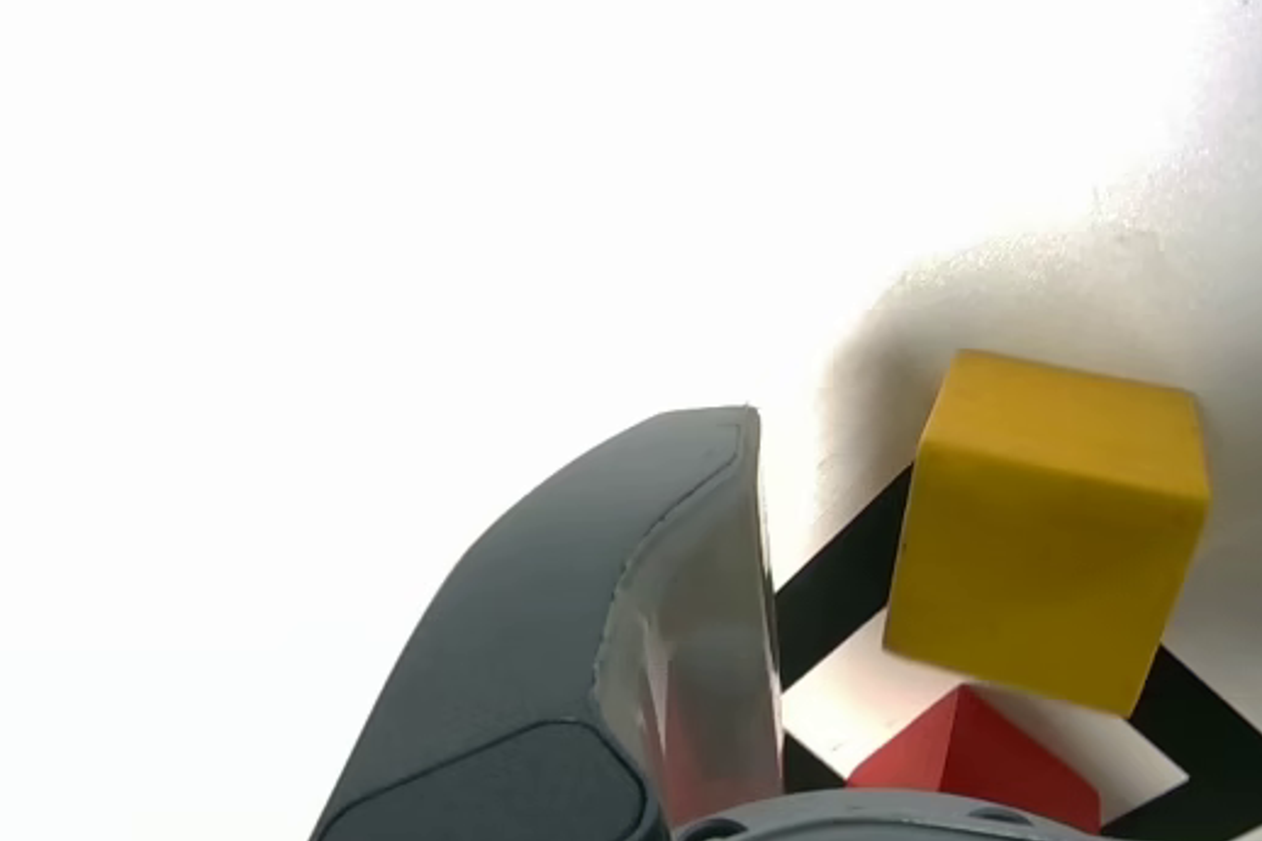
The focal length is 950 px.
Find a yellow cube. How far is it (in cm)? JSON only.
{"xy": [1061, 486], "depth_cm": 13.3}
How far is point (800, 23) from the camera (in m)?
0.152
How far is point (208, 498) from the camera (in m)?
0.252
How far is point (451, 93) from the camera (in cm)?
17.6
